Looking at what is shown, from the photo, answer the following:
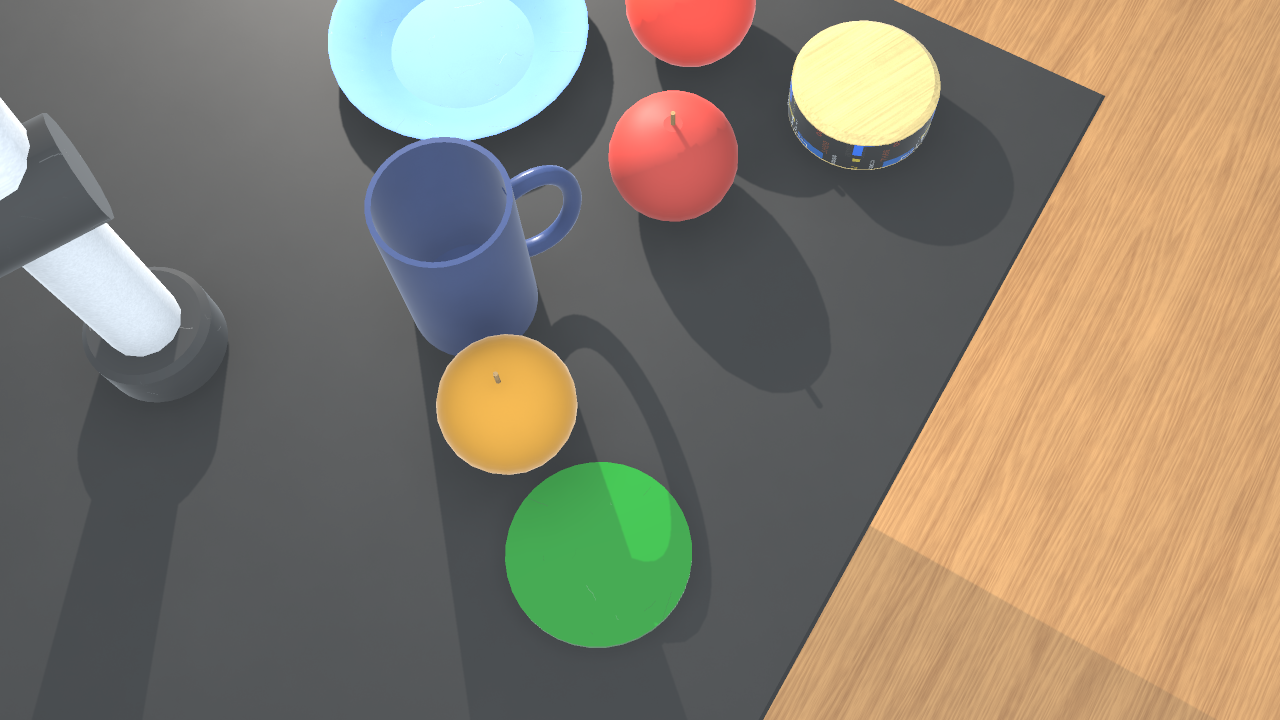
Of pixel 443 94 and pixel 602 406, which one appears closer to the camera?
pixel 602 406

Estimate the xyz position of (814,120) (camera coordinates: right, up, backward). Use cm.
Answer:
(9.9, 13.5, -69.0)

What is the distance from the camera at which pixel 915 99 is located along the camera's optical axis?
27.16 inches

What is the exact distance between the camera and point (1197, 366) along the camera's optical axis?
1.351m

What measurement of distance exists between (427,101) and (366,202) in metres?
0.169

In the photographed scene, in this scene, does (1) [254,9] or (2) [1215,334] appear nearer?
(1) [254,9]

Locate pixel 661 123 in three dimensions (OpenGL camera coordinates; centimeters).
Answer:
(1.1, 12.6, -65.2)

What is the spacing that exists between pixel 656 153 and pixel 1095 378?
86.7 cm

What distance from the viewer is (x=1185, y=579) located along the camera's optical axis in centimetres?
126.4

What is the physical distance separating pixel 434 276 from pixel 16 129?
18.6cm

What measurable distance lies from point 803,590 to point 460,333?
0.223m

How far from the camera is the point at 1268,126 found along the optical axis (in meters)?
1.462

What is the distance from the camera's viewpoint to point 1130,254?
1.404m

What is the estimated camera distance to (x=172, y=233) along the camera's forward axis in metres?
0.712

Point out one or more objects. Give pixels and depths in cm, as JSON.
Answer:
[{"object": "coaster", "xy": [598, 554], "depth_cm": 62.9}, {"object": "mug", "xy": [451, 221], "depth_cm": 67.1}]

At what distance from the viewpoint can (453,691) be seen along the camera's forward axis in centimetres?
61.0

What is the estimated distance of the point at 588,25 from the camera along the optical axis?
2.487 ft

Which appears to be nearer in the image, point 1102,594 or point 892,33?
point 892,33
